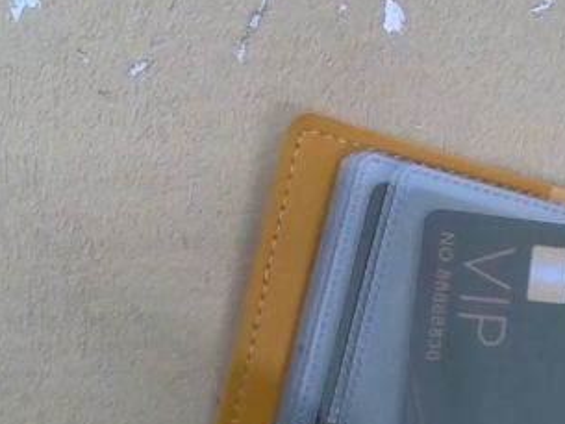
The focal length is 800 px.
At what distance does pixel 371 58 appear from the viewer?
167 millimetres

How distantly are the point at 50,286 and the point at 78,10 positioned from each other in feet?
0.16

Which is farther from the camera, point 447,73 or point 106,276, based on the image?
point 447,73

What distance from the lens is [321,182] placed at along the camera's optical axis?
160mm

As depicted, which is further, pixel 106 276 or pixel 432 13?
pixel 432 13

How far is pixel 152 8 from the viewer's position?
15.5 centimetres

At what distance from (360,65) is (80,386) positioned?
8.4 centimetres

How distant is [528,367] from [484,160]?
0.05m

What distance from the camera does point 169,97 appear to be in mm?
155

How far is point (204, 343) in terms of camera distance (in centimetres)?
15.4

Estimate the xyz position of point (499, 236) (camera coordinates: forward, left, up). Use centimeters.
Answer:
(15.5, -4.3, -0.5)

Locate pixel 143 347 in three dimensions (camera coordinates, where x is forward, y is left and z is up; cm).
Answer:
(15.1, 2.6, -2.6)

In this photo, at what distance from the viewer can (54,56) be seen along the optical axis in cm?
15.0

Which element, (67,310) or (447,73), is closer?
(67,310)

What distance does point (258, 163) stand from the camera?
0.16 metres

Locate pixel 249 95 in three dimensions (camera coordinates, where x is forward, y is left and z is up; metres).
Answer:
(0.159, 0.006, 0.022)

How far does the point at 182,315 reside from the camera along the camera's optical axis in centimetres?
15.3

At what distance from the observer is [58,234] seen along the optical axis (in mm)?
148

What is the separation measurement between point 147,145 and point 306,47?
0.04 m

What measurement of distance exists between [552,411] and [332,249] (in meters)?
0.06

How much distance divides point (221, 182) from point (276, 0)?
0.04m
